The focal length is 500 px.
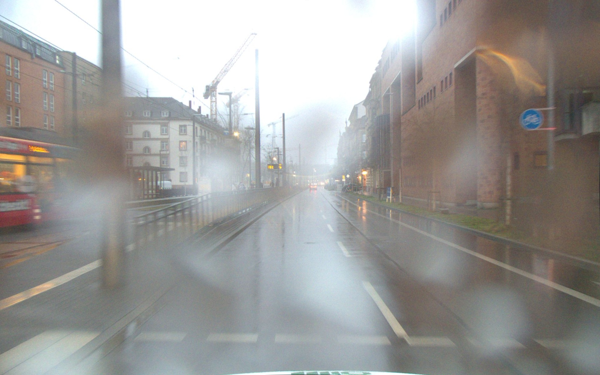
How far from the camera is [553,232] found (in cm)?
1459

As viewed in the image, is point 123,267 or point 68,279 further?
point 68,279

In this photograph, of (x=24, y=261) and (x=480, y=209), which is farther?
(x=480, y=209)

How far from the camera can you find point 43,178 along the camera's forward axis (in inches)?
700

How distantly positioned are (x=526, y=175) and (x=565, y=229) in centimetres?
1696

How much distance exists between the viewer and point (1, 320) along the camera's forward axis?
5794mm

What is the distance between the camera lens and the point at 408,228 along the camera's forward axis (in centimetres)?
2642

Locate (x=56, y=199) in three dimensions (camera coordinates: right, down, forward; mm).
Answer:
(-8448, 489, 17145)

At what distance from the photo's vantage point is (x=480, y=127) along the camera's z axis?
28.2m

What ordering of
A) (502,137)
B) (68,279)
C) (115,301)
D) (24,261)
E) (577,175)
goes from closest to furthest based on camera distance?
(115,301) < (68,279) < (24,261) < (502,137) < (577,175)

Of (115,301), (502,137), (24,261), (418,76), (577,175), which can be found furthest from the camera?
(418,76)

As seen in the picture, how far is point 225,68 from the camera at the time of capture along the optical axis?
19.3m

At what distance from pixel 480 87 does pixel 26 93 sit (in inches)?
2173

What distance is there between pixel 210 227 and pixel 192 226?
282 centimetres

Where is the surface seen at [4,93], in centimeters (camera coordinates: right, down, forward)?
(-3394, -980, 5707)

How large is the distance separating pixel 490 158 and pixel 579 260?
14.3 metres

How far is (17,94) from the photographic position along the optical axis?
2354 inches

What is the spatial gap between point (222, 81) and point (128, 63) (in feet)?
39.7

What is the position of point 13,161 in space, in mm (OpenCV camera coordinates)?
(-9452, -725, 16389)

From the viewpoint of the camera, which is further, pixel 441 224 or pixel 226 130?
pixel 441 224

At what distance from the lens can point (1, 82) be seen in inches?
2212

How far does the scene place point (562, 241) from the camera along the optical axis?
565 inches

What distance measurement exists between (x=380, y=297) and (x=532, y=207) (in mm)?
9596
